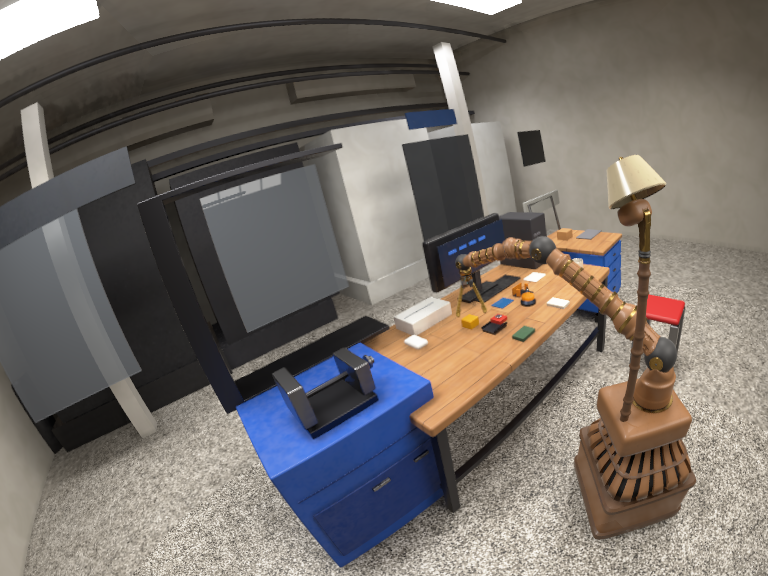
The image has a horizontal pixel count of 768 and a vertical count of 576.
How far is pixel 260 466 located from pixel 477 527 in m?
1.660

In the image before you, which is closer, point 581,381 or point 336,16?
point 581,381

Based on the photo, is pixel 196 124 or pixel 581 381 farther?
pixel 196 124

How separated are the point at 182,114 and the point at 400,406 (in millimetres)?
4932

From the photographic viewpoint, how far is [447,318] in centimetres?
225.0

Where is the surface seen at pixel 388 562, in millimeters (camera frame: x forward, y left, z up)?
(1407, -24, -1449)

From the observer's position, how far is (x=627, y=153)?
14.184ft

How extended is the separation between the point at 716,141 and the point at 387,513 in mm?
6007

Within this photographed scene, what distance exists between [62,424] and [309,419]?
153.63 inches

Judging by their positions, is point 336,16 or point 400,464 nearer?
point 400,464

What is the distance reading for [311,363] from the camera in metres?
1.890

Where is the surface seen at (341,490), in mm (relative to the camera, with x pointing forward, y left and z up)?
(1320, 187, -890)

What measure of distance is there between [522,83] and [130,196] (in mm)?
6506

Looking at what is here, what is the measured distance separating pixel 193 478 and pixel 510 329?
8.759ft

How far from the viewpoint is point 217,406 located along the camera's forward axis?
318.5 centimetres

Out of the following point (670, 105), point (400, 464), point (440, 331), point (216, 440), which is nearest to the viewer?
point (400, 464)

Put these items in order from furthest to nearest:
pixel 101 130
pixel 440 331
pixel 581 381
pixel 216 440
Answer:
pixel 101 130 → pixel 216 440 → pixel 581 381 → pixel 440 331

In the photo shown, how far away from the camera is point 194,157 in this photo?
444.3 cm

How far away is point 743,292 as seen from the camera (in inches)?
93.03

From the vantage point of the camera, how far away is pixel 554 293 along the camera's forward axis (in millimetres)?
2172

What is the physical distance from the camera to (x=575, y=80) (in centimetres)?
446.0

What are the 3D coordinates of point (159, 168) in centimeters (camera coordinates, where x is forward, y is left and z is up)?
(416.3, 336.3, 179.0)

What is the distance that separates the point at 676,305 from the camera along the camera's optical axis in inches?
76.19
